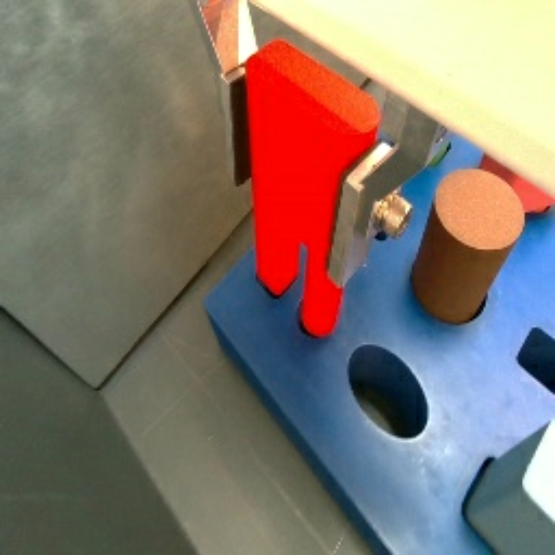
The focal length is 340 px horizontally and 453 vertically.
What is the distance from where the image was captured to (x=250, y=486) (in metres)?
0.214

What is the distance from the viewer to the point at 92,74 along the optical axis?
0.803 feet

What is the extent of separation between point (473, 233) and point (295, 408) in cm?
10.9

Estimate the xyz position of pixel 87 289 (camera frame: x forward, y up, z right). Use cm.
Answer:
(24.6, -0.5, -13.3)

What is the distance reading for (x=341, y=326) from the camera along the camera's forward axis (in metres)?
0.200

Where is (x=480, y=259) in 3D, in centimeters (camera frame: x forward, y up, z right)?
(15.7, 0.7, 9.7)

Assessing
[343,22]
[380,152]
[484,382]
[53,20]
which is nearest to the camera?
[343,22]

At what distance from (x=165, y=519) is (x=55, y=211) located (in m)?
0.172

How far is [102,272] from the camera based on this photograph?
0.820 feet

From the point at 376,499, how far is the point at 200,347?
0.150 metres

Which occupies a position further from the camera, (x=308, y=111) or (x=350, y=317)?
(x=350, y=317)

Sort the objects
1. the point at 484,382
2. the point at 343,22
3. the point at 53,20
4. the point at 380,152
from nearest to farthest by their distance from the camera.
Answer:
the point at 343,22
the point at 380,152
the point at 484,382
the point at 53,20

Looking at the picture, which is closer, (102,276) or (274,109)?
(274,109)

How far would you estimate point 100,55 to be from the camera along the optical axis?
247mm

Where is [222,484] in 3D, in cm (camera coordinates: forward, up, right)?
(21.7, -9.9, -3.1)

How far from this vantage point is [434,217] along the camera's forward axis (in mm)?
167

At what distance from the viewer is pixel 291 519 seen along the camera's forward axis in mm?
203

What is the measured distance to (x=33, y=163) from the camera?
0.229 meters

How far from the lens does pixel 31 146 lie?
0.229 metres

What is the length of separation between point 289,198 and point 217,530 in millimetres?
160

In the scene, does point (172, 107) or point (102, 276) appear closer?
point (102, 276)

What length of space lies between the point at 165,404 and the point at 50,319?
9.1 cm

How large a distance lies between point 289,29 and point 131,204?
0.195m
